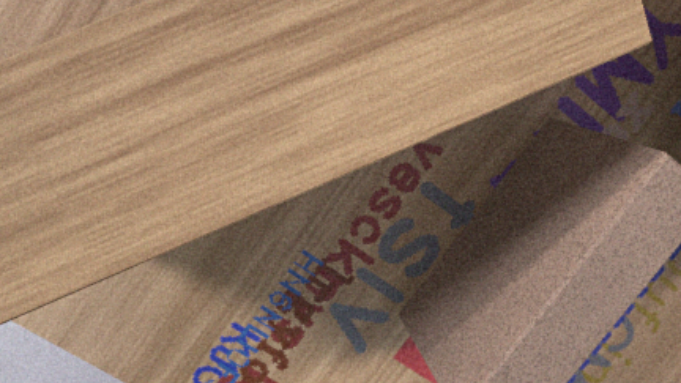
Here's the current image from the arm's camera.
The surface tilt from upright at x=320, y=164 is 90 deg.
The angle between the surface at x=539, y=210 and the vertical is 0 deg.
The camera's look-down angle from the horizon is 74 deg.
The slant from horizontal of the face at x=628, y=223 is 1 deg.
